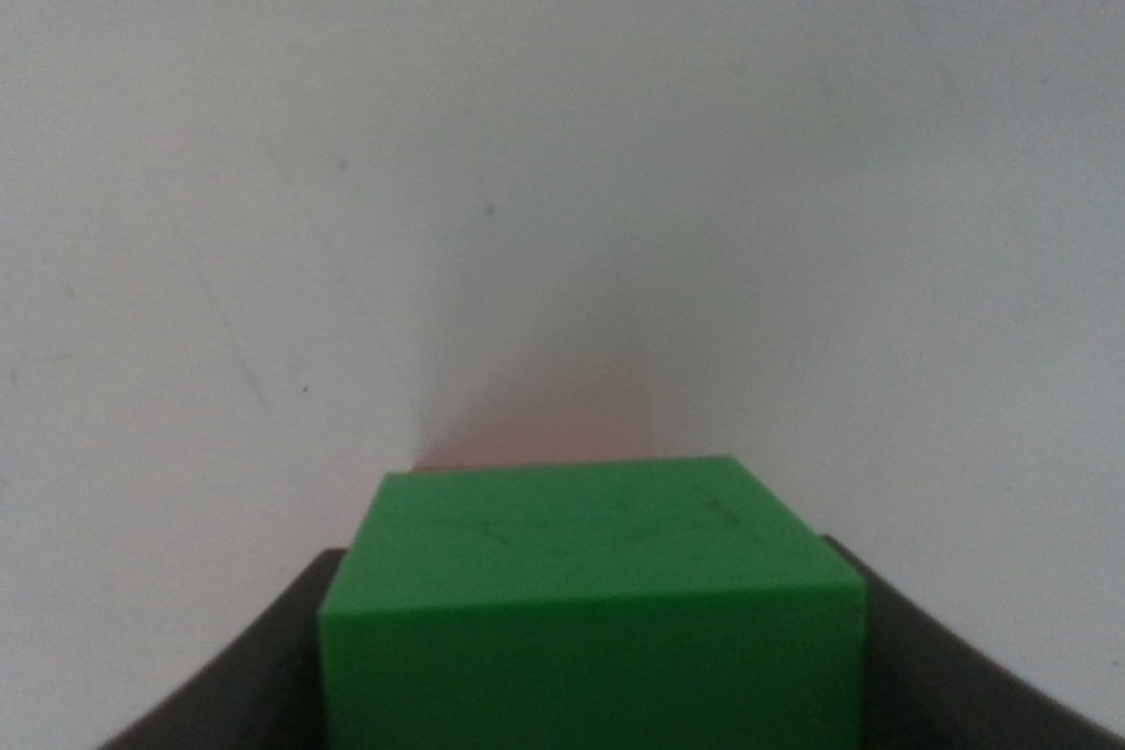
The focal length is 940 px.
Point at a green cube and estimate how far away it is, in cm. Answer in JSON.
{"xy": [598, 605], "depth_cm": 13.2}
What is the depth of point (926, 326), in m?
0.20
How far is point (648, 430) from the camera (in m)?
0.20
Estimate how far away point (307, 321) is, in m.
0.19
